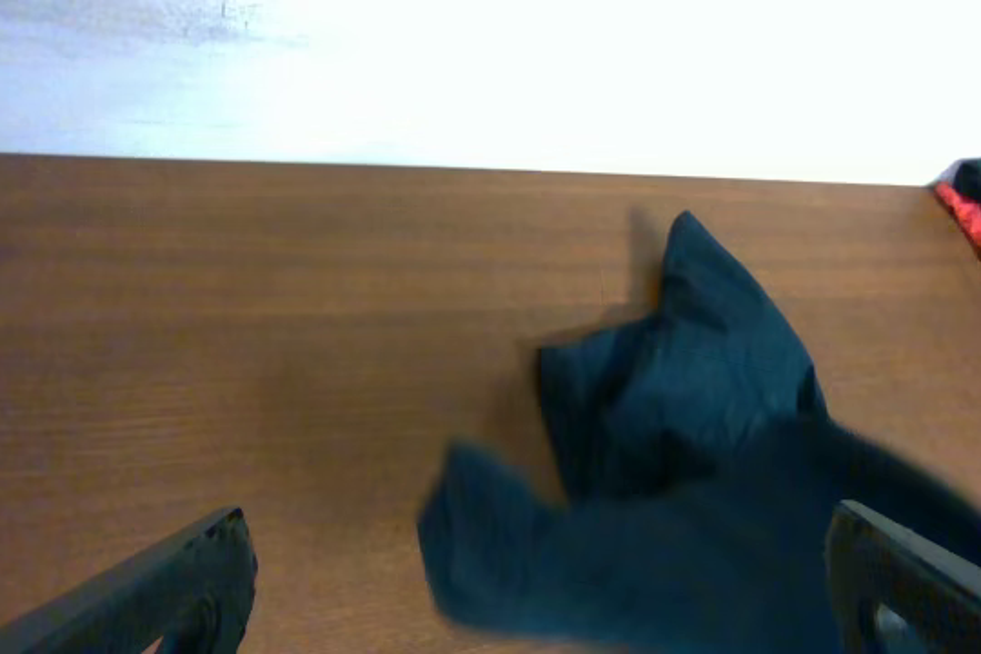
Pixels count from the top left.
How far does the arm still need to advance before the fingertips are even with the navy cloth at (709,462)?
27.7cm
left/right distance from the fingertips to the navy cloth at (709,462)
12.3cm right
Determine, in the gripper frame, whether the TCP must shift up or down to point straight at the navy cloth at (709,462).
down
